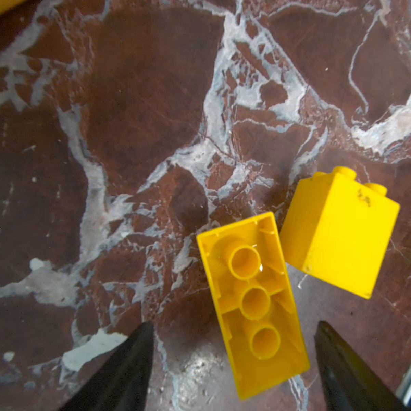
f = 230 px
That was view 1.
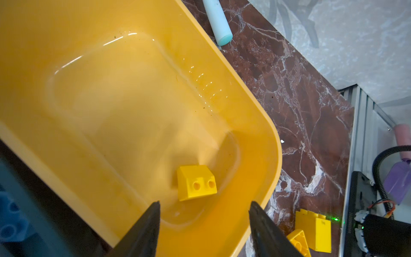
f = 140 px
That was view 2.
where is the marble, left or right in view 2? right
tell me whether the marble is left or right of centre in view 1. left
